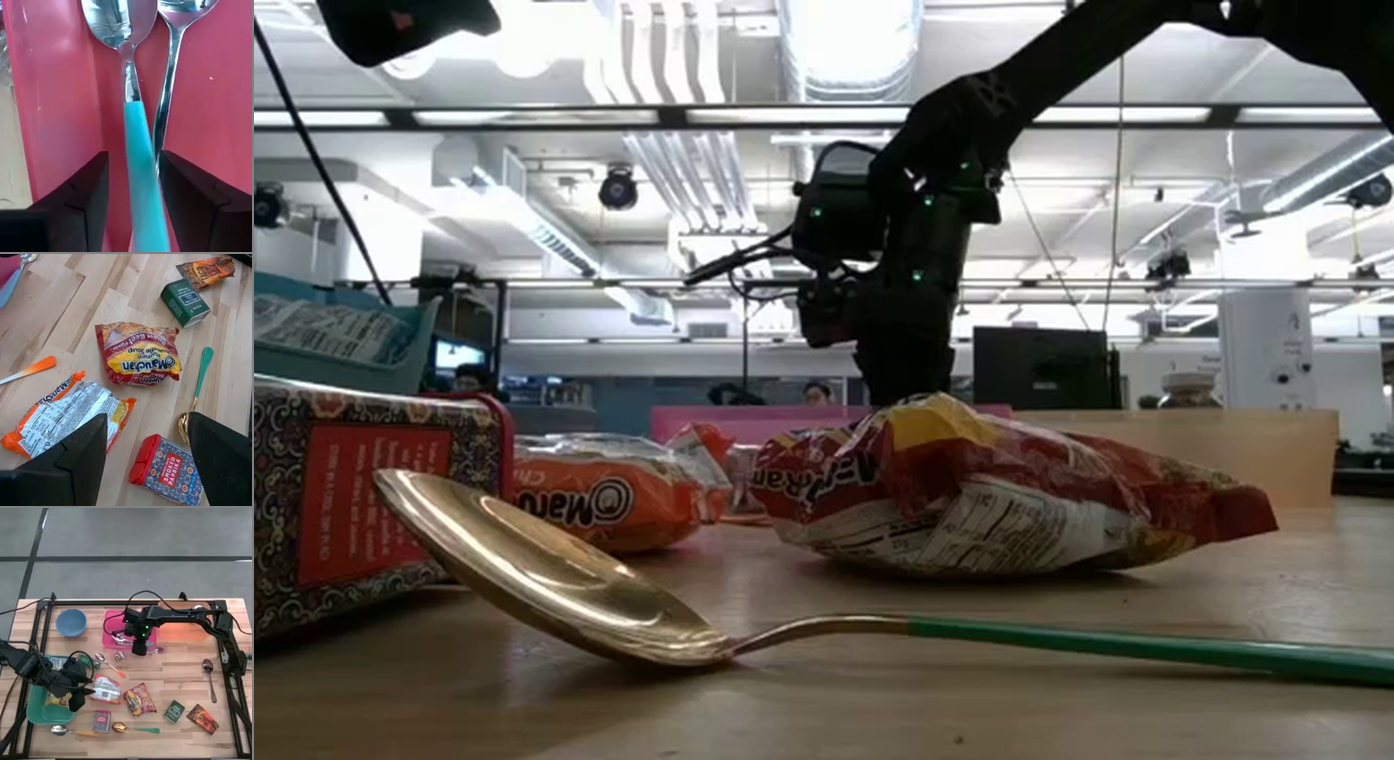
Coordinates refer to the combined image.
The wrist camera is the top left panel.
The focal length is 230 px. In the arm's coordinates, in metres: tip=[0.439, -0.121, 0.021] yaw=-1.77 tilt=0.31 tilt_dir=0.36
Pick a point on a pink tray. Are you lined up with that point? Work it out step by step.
Pink tray: at (230, 105)
Spot straight below the gripper: (139, 160)
Offset right in the picture ~ 0.047 m
Offset up in the picture ~ 0.028 m
Picture right, in the arm's axes = (cos(yaw), sin(yaw)) = (cos(-1.77), sin(-1.77)) = (-0.198, -0.980)
Picture up, in the arm's axes = (-sin(yaw), cos(yaw)) = (0.980, -0.198)
Move = offset right * picture right + offset up * picture up = 0.047 * (-0.198, -0.980) + 0.028 * (0.980, -0.198) = (0.018, -0.052) m
Target = tip + move = (0.439, -0.121) + (0.018, -0.052) = (0.457, -0.173) m
Distance to move = sqrt(0.018**2 + (-0.052)**2) = 0.055 m
Lined up (within 0.02 m)? 0.055 >= 0.02, so no
